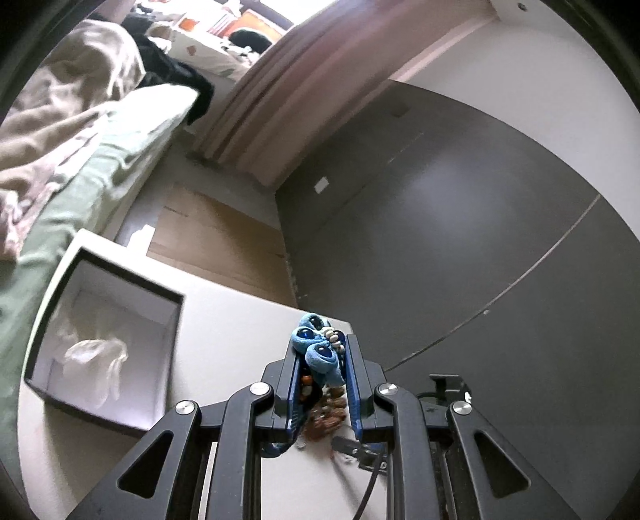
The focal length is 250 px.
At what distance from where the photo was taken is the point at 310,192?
133.9cm

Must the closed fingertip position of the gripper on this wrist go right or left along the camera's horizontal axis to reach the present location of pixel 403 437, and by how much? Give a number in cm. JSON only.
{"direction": "right", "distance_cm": 2.2}

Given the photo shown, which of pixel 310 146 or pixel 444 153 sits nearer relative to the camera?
pixel 444 153

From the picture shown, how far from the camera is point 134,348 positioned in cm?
16.1

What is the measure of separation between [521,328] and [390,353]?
0.405 meters

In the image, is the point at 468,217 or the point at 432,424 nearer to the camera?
the point at 432,424

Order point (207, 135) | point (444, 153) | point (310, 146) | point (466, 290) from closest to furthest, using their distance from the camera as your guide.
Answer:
point (466, 290), point (444, 153), point (207, 135), point (310, 146)

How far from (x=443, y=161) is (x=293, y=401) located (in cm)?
97.7

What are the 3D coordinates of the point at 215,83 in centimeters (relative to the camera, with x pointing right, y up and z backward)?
(-60.9, 111.3, -98.1)

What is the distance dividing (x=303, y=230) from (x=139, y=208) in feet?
2.646

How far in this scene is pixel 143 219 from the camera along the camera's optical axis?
73.9cm

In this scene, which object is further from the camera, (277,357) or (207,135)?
(207,135)

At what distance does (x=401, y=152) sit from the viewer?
94.6 centimetres

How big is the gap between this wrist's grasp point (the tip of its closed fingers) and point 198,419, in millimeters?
80

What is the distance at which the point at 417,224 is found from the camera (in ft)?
2.613

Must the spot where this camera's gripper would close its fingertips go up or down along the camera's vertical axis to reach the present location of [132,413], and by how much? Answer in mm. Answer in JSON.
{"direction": "down", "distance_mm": 70}

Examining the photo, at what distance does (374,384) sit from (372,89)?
1628 millimetres

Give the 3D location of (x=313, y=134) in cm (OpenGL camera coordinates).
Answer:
(-5.2, 88.3, -132.7)

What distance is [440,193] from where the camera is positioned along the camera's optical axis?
0.758 meters

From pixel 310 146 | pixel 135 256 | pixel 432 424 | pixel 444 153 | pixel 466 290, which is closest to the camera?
pixel 432 424

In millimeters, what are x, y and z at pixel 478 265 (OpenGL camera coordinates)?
(448, 36, -604)

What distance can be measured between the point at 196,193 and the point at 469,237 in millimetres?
1187

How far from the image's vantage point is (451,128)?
78.1 centimetres

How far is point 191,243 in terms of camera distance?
34.14 inches

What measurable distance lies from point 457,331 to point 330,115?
1338 mm

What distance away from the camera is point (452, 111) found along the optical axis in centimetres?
79.3

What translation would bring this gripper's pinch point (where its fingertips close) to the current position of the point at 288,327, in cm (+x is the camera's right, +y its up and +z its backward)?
(-4.6, -3.2, -20.0)
